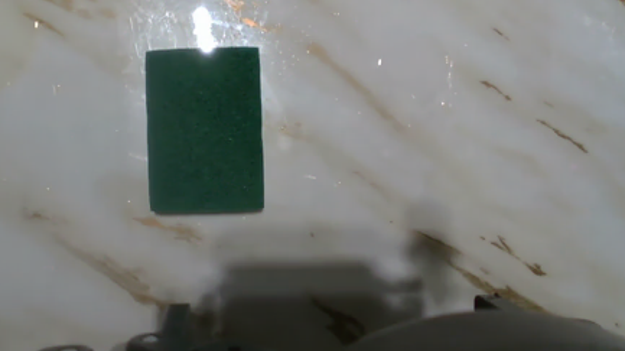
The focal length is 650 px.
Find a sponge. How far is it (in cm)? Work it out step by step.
Pixel: (202, 84)
Endpoints: (202, 51), (207, 213)
Apparent span = sqrt((207 - 202)^2 + (213 - 51)^2) = 162 px
Real span: about 9.8 cm
Distance from the camera = focal length * real span / apparent span = 650 * 9.8 / 162 = 39.3 cm
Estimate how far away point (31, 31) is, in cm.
42.5
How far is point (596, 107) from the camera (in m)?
0.425
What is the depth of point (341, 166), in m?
0.426
